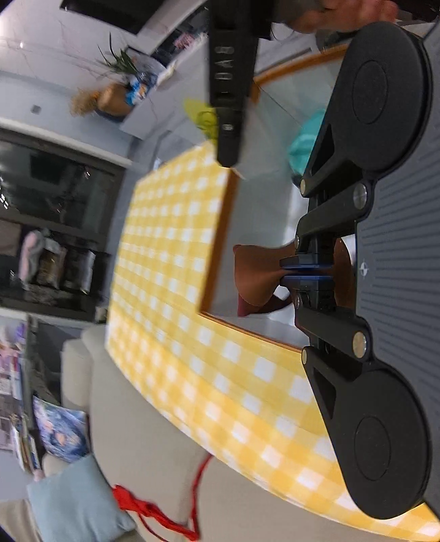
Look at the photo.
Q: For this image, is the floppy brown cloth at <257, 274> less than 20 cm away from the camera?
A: Yes
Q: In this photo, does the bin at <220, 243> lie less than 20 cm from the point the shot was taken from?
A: No
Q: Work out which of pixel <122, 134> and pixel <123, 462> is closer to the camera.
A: pixel <123, 462>
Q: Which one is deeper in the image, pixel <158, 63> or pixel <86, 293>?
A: pixel <86, 293>
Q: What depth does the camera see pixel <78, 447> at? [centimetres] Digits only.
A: 77.1
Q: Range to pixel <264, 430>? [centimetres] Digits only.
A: 28.5
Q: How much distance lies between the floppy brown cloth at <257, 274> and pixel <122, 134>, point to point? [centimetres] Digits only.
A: 286.0
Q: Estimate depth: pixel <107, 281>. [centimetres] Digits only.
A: 216.1
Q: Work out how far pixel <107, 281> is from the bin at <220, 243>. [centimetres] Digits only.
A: 220.6
